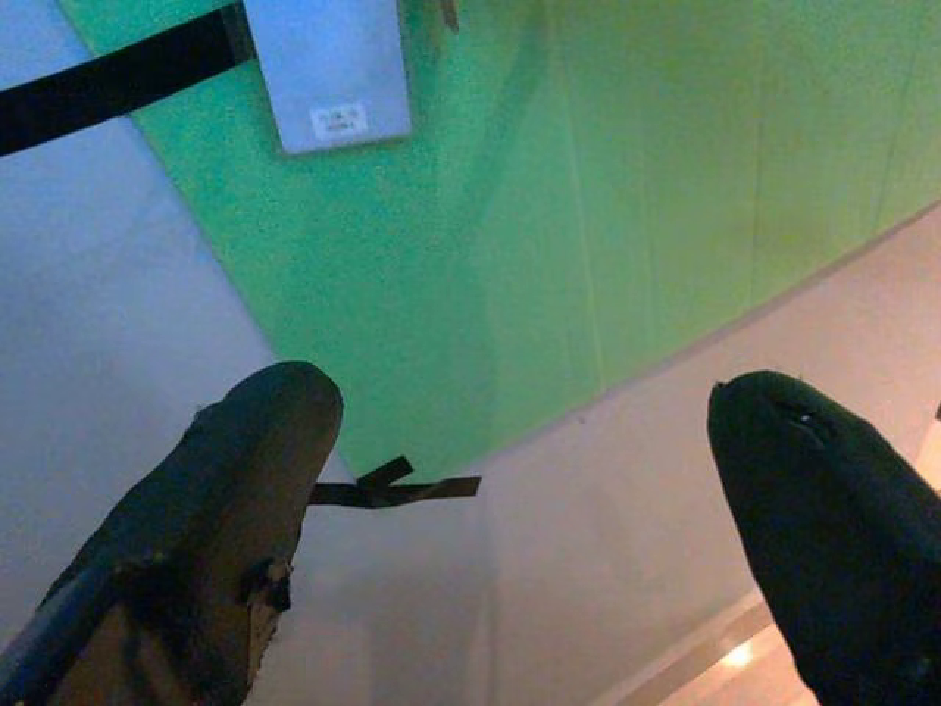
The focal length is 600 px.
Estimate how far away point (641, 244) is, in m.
0.33
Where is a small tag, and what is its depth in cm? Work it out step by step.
Pixel: (341, 121)
Edge pixels: (313, 126), (367, 118)
Apparent size = sqrt((367 - 313)^2 + (126 - 118)^2) = 55 px
True size ≈ 2.0 cm
Distance from the camera = focal length * true size / apparent size = 600 * 2.0 / 55 = 21.8 cm
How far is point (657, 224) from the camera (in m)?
0.33
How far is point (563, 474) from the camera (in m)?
0.42
